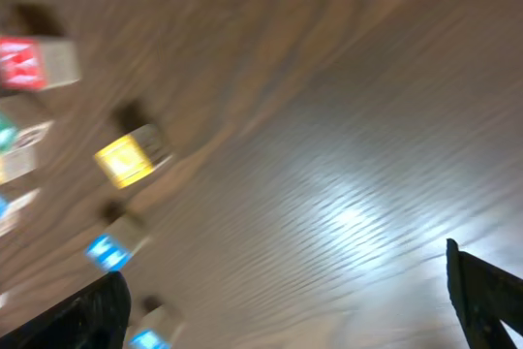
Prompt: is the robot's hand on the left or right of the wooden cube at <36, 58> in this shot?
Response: right

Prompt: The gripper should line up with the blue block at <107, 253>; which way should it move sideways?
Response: left

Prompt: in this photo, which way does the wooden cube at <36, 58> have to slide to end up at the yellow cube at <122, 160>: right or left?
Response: right

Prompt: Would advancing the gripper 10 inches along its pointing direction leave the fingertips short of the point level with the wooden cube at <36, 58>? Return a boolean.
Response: false

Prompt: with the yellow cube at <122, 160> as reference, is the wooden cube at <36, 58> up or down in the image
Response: up

